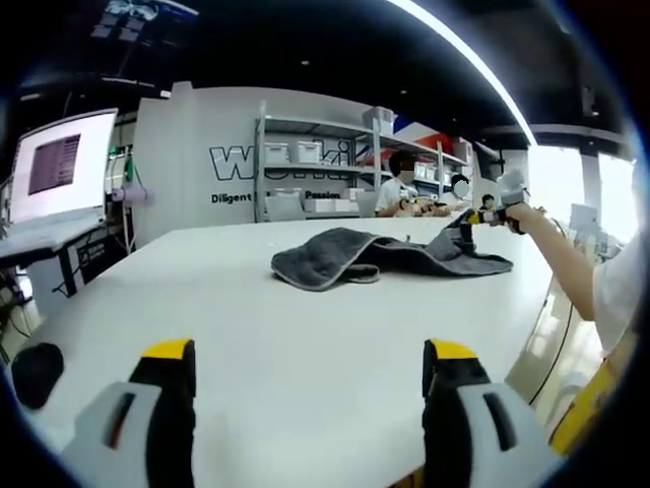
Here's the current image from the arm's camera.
How much further from the camera does the spot at <351, 205> appear to be than the spot at <311, 337>? Tell me briefly.
by 2.63 m
depth from camera for the spot at <192, 185>
Tell me briefly.
Maybe 2.62 m.
How far into the scene is the spot at <252, 176>, counting from the camera? Tell me briefly.
Around 3.06 m.
Give me the depth of the spot at <255, 124>. Answer in a sentence.
I'd estimate 2.89 m.
Give me the depth of the spot at <311, 386>. Answer in a sentence.
That's 0.16 m.
Report the depth value at the spot at <153, 300>. Tell me briefly.
Looks like 0.30 m.
